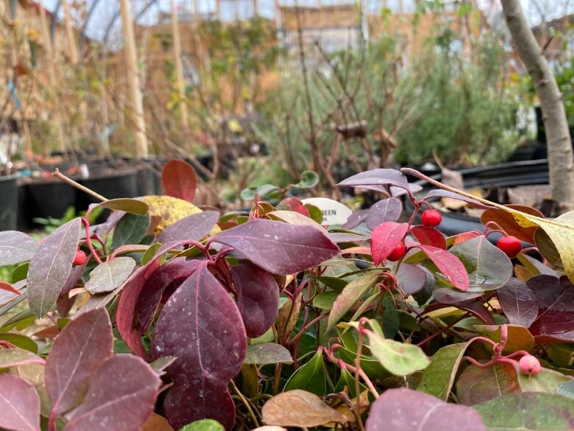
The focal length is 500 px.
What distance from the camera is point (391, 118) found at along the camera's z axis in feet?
11.6

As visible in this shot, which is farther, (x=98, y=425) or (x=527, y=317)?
(x=527, y=317)

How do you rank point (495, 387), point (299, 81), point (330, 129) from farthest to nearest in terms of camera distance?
point (299, 81)
point (330, 129)
point (495, 387)

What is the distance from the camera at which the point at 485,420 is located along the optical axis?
33 cm

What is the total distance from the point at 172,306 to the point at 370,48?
3.44 meters

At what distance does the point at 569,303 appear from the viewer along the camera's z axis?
1.53 ft

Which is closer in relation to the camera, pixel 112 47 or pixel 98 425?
pixel 98 425

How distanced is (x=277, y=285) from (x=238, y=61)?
737 centimetres

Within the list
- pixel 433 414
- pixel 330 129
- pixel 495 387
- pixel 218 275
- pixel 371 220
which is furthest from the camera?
pixel 330 129

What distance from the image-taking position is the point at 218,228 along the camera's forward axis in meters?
0.69

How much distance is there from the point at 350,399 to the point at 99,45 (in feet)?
22.5

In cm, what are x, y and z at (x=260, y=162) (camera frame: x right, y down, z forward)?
(-24, -48, 455)

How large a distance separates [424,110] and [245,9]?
6271 millimetres

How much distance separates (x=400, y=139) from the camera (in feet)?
11.2

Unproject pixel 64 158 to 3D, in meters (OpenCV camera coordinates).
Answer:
(-2.52, -0.65, 5.69)

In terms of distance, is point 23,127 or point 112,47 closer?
point 23,127

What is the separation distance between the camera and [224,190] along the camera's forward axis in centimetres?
369

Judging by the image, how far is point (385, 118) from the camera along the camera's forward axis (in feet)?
11.6

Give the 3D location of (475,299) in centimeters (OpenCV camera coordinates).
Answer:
(18, 8, 48)

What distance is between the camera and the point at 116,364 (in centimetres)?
31

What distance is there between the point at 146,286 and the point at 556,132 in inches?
40.1

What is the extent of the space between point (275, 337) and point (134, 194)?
12.3 feet

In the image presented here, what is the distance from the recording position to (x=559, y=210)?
108cm
